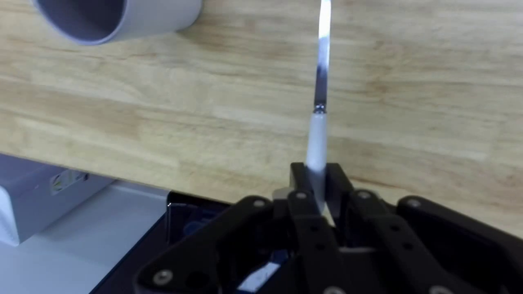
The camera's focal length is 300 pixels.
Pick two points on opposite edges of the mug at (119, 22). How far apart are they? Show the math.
Real size ≈ 12.9 cm
Edges: (49, 22), (193, 22)
Size in pixels = 193 - 49 = 144 px
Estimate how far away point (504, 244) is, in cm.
9.6
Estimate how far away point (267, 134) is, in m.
0.349
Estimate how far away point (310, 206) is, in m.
0.120
